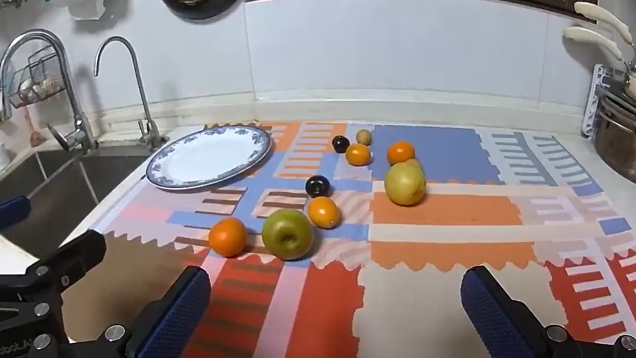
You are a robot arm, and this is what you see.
What's the straight distance from the green apple @ (288, 232) over to the plate @ (208, 156) (centimeters)?

Around 28.9 centimetres, point to point.

Can I get the width of the green apple @ (288, 232) (centimeters)?

That'd be about 5.0 centimetres.

Depth check: which is nearer the camera, the green apple @ (288, 232) or the plate @ (208, 156)?

That would be the green apple.

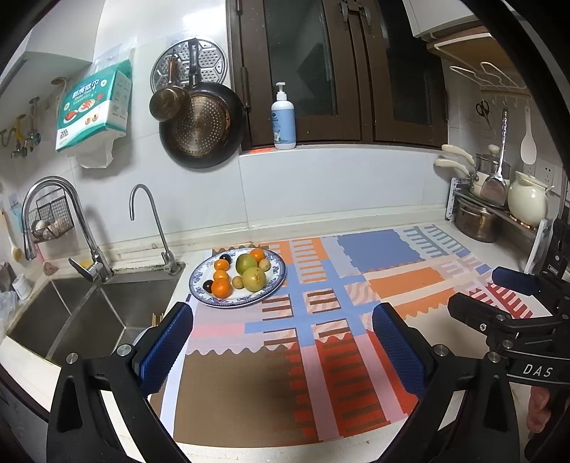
What's the straight distance from the plate @ (240, 298) over to the pale round fruit @ (254, 279) (centimeters)?

Around 4.8 centimetres, point to point.

Can I get the width of the pale round fruit @ (254, 279) (centimeters)?

That'd be about 4.6 centimetres.

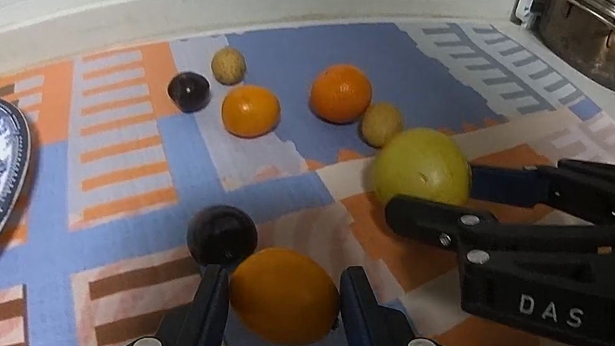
Can I get the width of the small orange @ (251, 111) (centimeters)?

That'd be about 3.5 centimetres.

